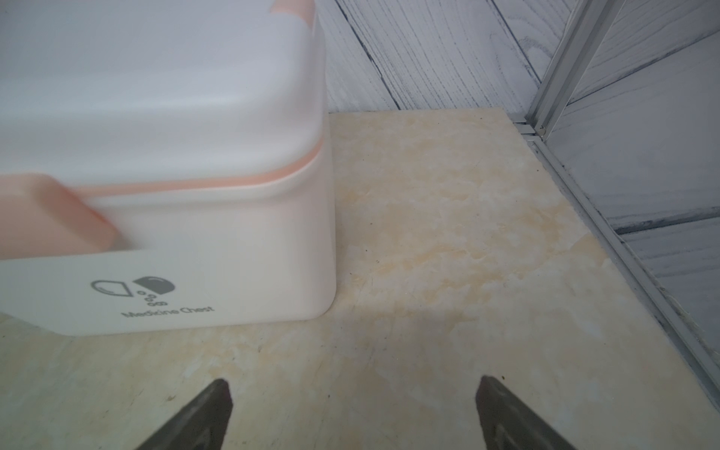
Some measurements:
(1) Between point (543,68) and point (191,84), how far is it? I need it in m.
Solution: 0.464 metres
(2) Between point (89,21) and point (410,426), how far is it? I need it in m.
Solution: 0.228 metres
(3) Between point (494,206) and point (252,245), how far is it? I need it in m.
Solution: 0.233 metres
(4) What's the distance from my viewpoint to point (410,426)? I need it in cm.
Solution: 14.7 centimetres
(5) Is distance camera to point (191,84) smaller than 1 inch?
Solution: no
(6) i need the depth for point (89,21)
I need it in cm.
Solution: 9.4 centimetres
